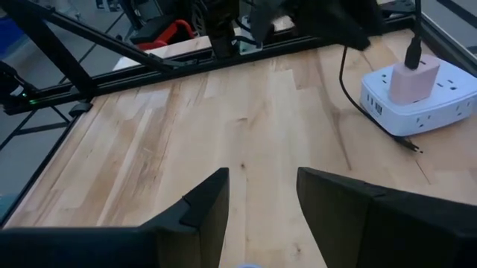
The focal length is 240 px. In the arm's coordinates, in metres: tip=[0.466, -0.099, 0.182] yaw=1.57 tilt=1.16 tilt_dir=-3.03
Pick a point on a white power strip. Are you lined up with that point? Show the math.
White power strip: at (410, 119)
Spot straight below the gripper: below the picture
Offset right in the picture: about 0.163 m
Offset up in the picture: about 0.154 m
Picture right, in the arm's axes = (cos(yaw), sin(yaw)) = (cos(1.57), sin(1.57)) = (0.001, 1.000)
Picture up, in the arm's axes = (-sin(yaw), cos(yaw)) = (-1.000, 0.001)
Move = offset right * picture right + offset up * picture up = 0.163 * (0.001, 1.000) + 0.154 * (-1.000, 0.001) = (-0.154, 0.163) m
New position = tip + move = (0.466, -0.099) + (-0.154, 0.163) = (0.312, 0.064) m
Distance to move = sqrt((-0.154)^2 + 0.163^2) = 0.224 m
Lined up (within 0.02 m)? 0.224 >= 0.02, so no
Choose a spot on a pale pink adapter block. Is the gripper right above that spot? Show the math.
Pale pink adapter block: at (411, 82)
Spot straight below the gripper: below the picture
Offset right in the picture: about 0.163 m
Offset up in the picture: about 0.169 m
Picture right, in the arm's axes = (cos(yaw), sin(yaw)) = (cos(1.57), sin(1.57)) = (0.001, 1.000)
Picture up, in the arm's axes = (-sin(yaw), cos(yaw)) = (-1.000, 0.001)
Move = offset right * picture right + offset up * picture up = 0.163 * (0.001, 1.000) + 0.169 * (-1.000, 0.001) = (-0.169, 0.163) m
New position = tip + move = (0.466, -0.099) + (-0.169, 0.163) = (0.297, 0.064) m
Distance to move = sqrt((-0.169)^2 + 0.163^2) = 0.235 m
Lined up (within 0.02 m)? 0.235 >= 0.02, so no
